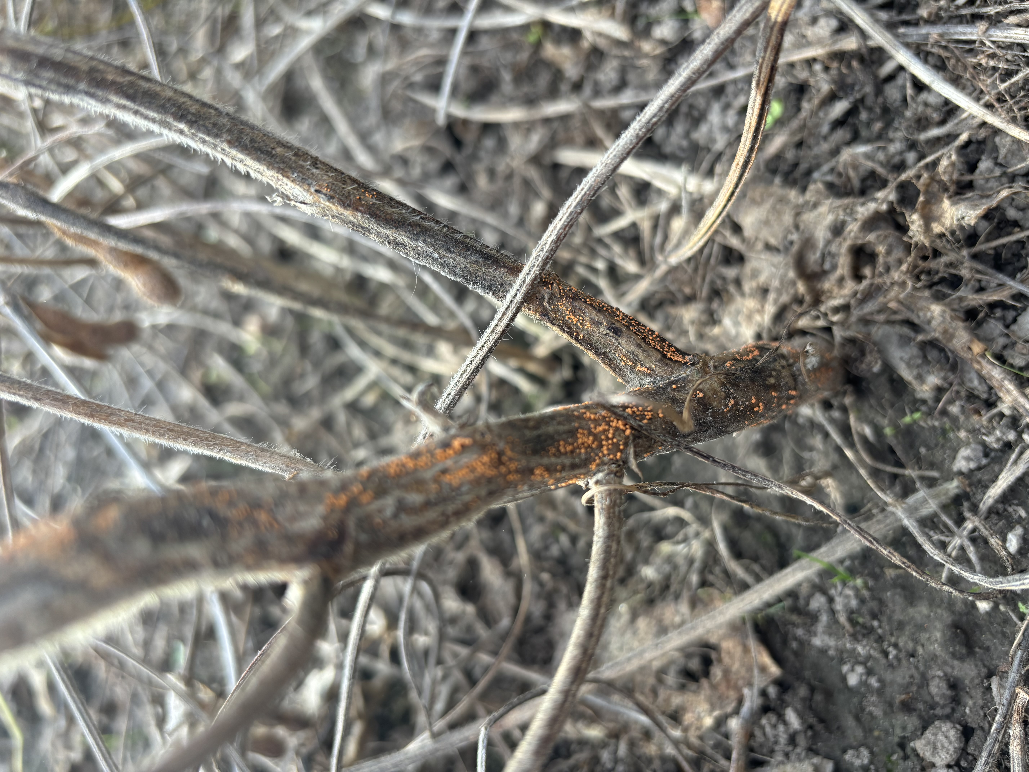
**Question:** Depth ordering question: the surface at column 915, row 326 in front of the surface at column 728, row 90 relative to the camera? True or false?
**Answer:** True

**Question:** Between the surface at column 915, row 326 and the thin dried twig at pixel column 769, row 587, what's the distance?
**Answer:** About 4.7 cm

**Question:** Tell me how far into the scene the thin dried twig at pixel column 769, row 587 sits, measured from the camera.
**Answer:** About 12.6 cm

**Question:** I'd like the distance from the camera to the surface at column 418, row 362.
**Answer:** About 17.2 cm

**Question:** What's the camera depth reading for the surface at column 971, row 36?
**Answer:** About 11.1 cm

